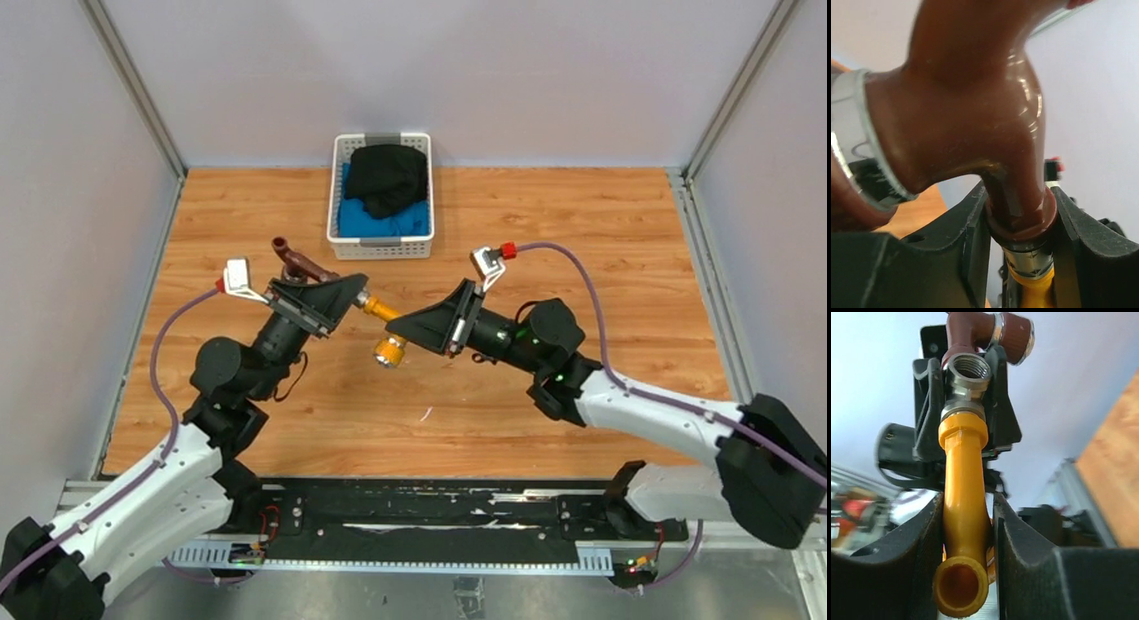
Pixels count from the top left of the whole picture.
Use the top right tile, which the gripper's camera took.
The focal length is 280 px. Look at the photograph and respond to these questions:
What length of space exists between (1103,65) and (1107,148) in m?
0.262

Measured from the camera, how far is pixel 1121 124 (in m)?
0.775

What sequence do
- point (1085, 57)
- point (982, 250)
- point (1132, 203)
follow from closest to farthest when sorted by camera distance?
point (982, 250) < point (1132, 203) < point (1085, 57)

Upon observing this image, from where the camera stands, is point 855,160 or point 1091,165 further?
point 1091,165

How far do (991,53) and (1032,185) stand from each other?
0.045 metres

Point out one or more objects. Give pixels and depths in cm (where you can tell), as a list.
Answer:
- dark reddish-brown faucet (965, 109): 7.3 cm
- silvery ring (843, 141)
- silvery threaded fitting (1030, 257): 11.4 cm

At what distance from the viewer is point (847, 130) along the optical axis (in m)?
0.071

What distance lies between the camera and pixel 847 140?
7.1cm

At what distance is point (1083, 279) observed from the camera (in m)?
0.064

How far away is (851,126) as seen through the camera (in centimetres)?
7.1

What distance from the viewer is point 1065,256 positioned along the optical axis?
3.44 inches

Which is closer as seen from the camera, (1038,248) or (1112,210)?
(1038,248)

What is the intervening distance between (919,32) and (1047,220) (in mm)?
76

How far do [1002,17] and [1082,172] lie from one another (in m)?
0.795

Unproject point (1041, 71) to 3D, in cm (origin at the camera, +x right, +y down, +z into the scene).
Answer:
(18.5, -26.4, 88.1)

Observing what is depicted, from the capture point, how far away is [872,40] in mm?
718

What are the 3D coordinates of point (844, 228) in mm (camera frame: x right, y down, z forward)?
(-35, 19, 76)

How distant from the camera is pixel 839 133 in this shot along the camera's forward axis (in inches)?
2.80
